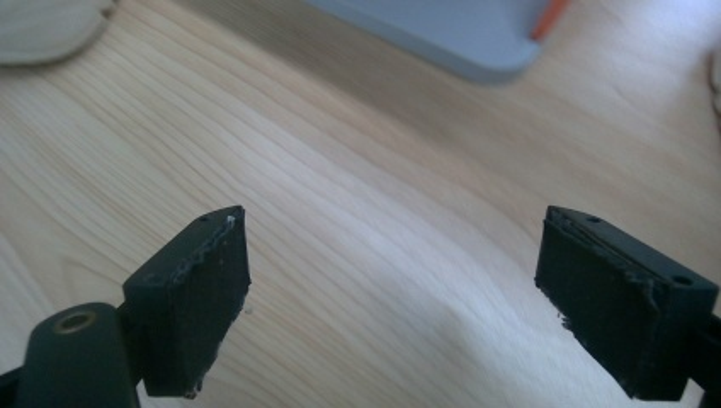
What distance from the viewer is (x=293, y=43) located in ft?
0.711

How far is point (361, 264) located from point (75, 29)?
0.772 feet

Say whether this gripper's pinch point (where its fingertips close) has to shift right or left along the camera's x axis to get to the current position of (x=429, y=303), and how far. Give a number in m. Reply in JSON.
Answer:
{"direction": "right", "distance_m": 0.020}

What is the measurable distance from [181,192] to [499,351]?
6.18 inches

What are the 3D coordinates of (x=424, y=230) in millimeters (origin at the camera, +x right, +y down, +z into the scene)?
(29, 12, 164)

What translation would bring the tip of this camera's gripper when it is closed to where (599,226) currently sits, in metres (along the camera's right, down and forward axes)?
(0.045, -0.001, -0.030)

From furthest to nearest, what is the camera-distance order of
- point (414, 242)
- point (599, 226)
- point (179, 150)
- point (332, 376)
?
point (179, 150) → point (414, 242) → point (332, 376) → point (599, 226)

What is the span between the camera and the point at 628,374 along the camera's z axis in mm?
67

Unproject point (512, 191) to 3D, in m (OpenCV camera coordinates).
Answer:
(0.071, -0.006, 0.171)

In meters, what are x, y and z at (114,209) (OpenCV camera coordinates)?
(-0.117, 0.003, 0.175)

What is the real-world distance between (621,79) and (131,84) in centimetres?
27.0

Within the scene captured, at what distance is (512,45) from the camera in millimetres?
198

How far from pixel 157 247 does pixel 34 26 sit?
18.8 centimetres

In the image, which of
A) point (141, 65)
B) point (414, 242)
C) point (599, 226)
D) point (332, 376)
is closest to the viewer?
point (599, 226)

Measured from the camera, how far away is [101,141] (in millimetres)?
192

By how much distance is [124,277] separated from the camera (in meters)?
0.160

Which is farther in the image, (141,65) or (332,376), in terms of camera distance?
(141,65)

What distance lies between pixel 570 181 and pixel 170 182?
191 millimetres

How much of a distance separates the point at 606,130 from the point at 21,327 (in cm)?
28.0

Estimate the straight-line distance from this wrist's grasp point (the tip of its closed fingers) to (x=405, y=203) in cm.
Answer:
6.0

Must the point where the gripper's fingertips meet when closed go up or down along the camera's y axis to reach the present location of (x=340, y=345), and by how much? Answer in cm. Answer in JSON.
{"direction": "down", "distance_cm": 5.0}

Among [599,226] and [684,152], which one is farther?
[684,152]

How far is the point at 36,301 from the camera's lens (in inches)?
6.21

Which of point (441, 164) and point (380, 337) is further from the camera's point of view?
point (441, 164)

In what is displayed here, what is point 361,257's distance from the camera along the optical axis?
0.160 metres

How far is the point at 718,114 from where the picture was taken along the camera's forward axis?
18.4cm

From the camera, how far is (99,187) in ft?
0.592
